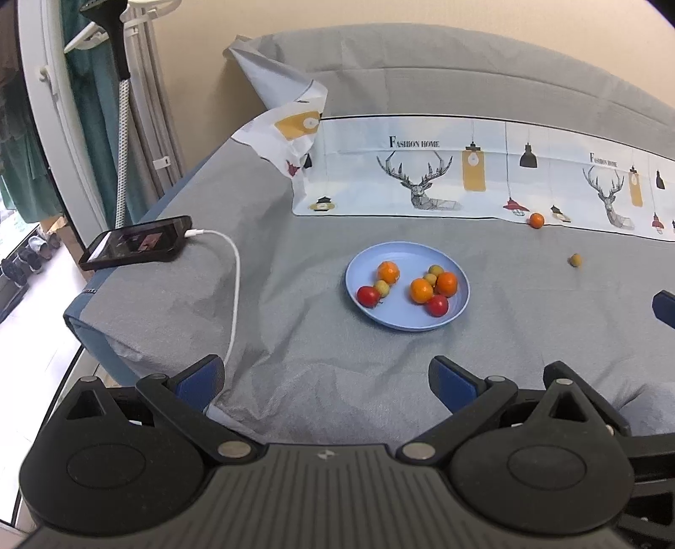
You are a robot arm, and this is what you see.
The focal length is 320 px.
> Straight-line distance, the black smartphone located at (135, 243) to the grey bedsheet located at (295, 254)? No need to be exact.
0.30 m
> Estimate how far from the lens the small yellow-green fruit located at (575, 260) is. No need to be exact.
Somewhere near 0.50 m.
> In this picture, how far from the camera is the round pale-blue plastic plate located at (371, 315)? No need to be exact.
Looks like 0.43 m.
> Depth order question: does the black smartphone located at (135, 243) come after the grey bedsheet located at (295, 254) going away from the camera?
no
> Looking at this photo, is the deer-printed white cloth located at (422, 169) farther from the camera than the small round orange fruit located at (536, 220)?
yes
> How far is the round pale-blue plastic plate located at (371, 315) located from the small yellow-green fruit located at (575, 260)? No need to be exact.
Approximately 0.47 m.
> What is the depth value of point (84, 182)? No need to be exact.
Depth: 0.75 m.
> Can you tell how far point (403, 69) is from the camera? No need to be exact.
Roughly 0.62 m from the viewpoint.
